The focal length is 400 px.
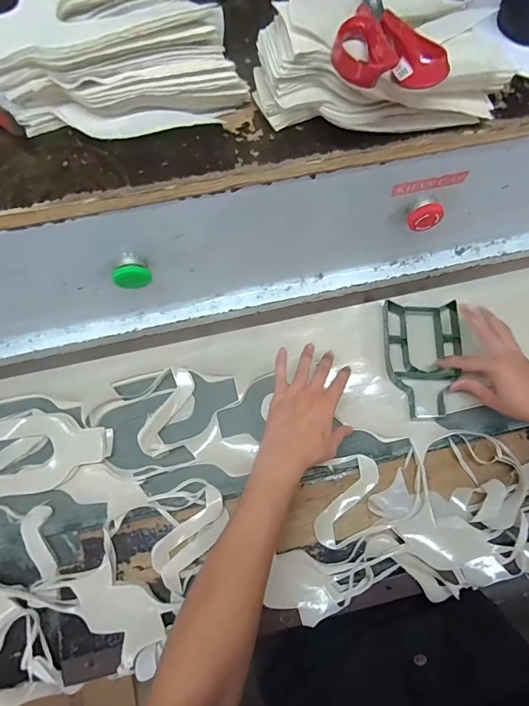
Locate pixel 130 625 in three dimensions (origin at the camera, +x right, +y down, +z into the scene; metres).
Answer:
(-0.170, 0.351, 0.513)

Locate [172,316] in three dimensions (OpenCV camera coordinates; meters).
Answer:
(-0.121, -0.047, 0.556)

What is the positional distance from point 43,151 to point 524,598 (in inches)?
70.54

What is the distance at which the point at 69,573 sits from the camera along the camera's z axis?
56.5 centimetres

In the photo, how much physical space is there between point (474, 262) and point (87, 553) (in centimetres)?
68.3

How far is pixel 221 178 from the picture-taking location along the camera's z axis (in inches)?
13.86

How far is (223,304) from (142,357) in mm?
166

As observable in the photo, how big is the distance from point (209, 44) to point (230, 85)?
0.03 m

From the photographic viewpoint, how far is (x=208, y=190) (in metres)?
0.36

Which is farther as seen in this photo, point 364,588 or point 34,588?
point 34,588

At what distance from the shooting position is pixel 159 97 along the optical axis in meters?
0.34

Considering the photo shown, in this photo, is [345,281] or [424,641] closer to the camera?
[424,641]

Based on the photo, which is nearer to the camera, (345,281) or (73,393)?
(345,281)

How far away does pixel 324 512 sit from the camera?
55.4 cm

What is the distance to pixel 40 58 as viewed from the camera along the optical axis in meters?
0.33

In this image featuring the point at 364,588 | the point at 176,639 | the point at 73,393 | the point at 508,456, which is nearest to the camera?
the point at 176,639

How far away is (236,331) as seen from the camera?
633mm

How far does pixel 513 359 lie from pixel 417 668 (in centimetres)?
38.3

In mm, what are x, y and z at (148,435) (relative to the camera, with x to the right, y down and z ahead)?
(-166, 123, 594)

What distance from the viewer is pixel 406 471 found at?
22.04 inches

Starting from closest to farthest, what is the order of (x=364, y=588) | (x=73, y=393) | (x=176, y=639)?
1. (x=176, y=639)
2. (x=364, y=588)
3. (x=73, y=393)

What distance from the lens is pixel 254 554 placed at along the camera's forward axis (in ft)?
1.28

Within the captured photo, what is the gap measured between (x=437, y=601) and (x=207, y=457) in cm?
35.7
